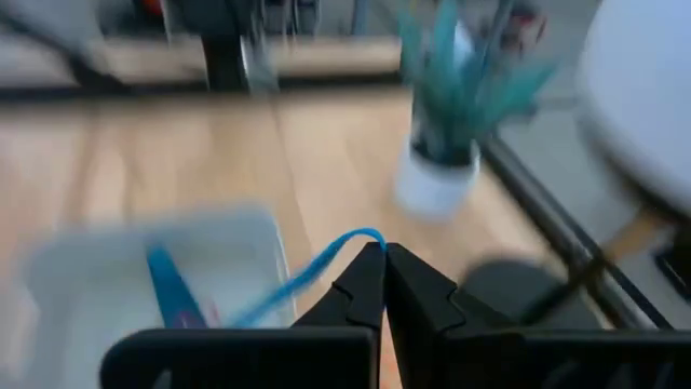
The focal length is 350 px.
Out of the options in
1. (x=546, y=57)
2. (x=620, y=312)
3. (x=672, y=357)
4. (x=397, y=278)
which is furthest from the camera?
(x=546, y=57)

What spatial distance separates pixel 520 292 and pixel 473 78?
22.4 cm

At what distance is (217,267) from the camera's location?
35.7 cm

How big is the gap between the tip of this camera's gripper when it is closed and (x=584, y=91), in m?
0.155

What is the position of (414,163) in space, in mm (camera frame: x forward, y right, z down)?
(418, 80, -39)

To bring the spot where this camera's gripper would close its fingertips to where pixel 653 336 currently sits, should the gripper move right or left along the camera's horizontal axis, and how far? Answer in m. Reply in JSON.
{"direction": "right", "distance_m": 0.020}

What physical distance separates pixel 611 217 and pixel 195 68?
77.80 inches

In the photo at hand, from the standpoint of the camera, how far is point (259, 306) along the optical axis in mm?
328

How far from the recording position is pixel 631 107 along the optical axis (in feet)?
0.488

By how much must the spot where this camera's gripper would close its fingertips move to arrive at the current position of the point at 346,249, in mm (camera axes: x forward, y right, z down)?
(290, -12, 42)

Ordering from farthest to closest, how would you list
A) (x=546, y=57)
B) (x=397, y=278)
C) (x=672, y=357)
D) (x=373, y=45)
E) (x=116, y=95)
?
(x=546, y=57) → (x=373, y=45) → (x=116, y=95) → (x=397, y=278) → (x=672, y=357)

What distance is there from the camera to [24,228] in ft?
1.173

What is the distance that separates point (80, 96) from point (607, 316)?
731 millimetres

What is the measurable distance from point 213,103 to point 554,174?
1911mm

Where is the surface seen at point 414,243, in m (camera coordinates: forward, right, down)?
(0.418, 0.080, 0.057)

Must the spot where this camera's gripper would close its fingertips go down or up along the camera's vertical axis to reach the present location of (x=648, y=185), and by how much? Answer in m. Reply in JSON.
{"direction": "up", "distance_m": 0.023}

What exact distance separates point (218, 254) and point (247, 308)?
0.063 m

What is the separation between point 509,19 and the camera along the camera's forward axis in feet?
8.875

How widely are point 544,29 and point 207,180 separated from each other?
3.551 meters

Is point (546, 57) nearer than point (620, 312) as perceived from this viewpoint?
No

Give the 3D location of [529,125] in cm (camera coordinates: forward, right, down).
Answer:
(218.6, 115.1, -44.1)

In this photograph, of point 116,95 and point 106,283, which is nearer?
point 106,283

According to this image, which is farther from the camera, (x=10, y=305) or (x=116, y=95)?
(x=116, y=95)

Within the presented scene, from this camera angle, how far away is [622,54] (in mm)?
152

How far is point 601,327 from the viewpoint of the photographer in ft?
1.151

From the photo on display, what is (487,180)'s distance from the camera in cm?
51.2

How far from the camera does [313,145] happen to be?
510 millimetres
